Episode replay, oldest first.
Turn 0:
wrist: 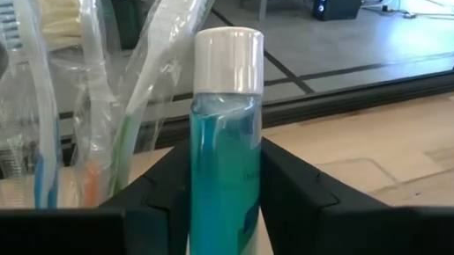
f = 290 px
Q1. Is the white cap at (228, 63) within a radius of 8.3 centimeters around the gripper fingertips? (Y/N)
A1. Y

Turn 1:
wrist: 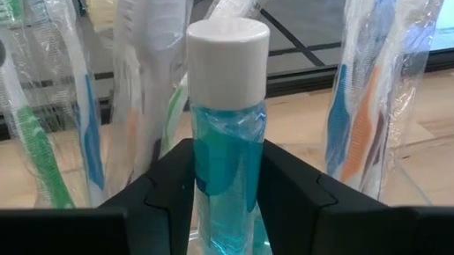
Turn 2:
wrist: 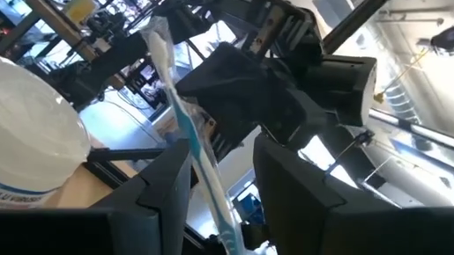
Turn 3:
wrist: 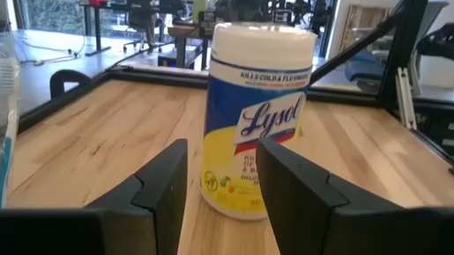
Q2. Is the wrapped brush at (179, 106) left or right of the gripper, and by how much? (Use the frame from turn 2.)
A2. I'd say 2.6 centimeters to the left.

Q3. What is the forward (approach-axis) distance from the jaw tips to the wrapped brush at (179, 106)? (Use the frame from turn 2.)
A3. Roughly 10.6 centimeters.

